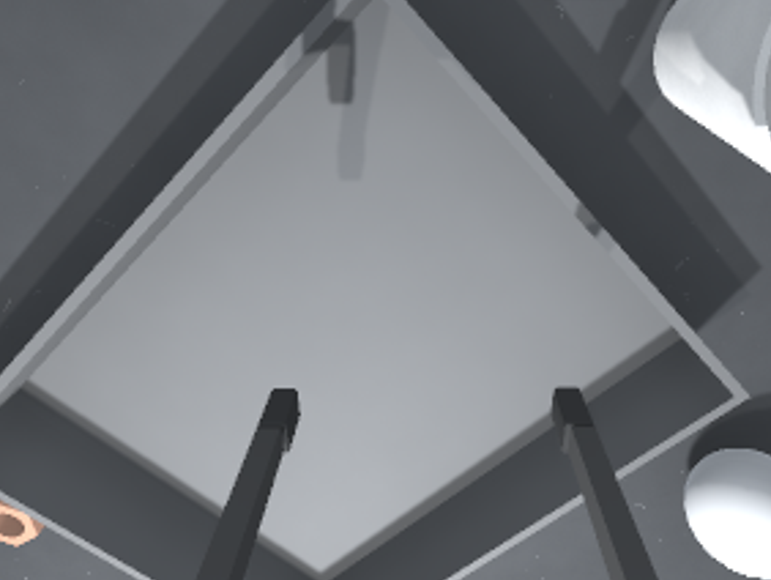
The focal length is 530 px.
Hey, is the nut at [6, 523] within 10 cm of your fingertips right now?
no
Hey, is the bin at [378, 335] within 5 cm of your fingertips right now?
no
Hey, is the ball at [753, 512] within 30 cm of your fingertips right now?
yes
